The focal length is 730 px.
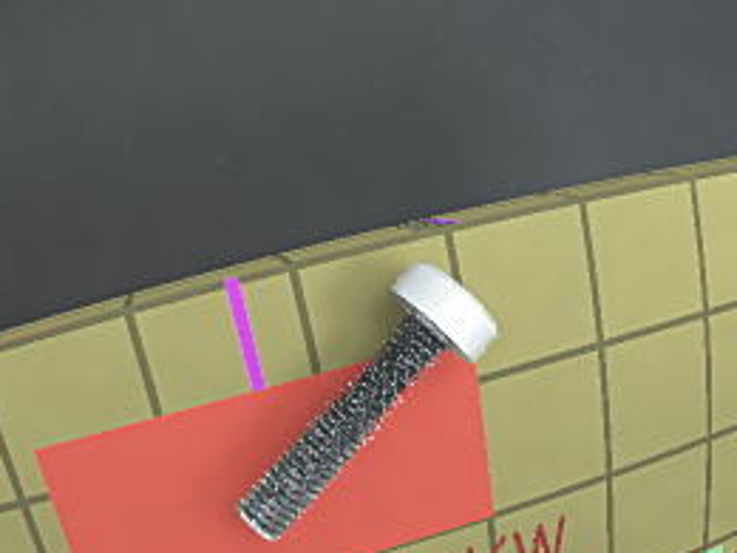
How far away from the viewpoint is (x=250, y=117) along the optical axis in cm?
89.2

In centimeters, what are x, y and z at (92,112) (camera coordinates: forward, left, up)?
(83.8, 32.6, 21.0)

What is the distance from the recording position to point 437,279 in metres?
0.188

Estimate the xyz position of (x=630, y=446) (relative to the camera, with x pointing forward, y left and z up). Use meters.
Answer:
(0.243, -0.094, -0.055)

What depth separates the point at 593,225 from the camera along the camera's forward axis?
0.749ft

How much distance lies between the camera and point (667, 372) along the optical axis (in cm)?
24.4

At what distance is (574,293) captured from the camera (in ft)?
0.751

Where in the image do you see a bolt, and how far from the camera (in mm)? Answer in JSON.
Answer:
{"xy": [372, 395], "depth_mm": 192}

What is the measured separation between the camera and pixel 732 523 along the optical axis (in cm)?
26.4

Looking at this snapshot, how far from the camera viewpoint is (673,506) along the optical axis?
0.253 metres

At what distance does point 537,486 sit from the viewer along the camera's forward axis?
235 mm
